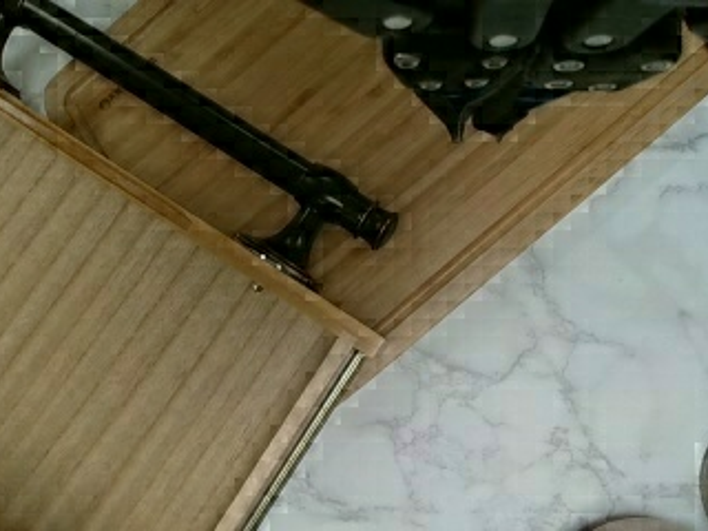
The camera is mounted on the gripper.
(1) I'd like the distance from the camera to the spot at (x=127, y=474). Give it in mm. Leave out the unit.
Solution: 422
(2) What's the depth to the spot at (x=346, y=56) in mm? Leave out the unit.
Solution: 445
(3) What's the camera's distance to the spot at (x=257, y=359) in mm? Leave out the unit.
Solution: 422
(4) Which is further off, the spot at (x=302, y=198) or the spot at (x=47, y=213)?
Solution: spot at (x=47, y=213)
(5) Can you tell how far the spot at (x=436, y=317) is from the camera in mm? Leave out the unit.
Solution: 424
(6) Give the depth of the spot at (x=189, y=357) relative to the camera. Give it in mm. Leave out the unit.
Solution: 426
